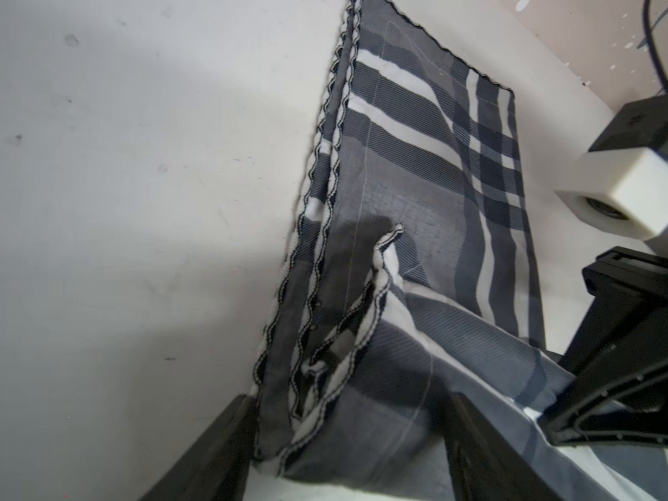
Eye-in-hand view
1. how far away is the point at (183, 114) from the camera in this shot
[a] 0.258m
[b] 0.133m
b
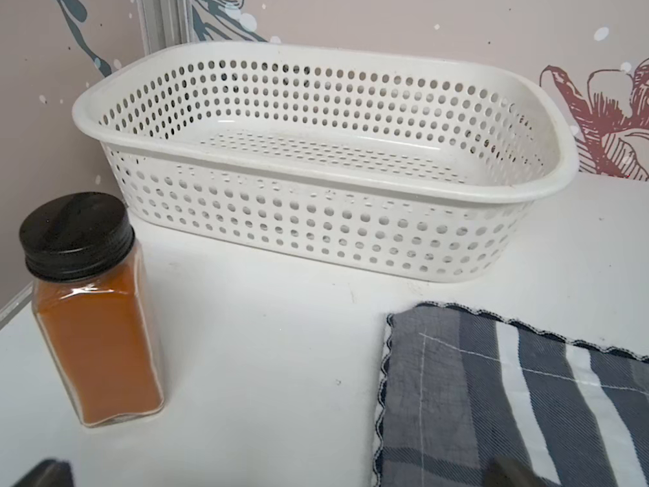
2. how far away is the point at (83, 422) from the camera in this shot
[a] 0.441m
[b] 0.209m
b
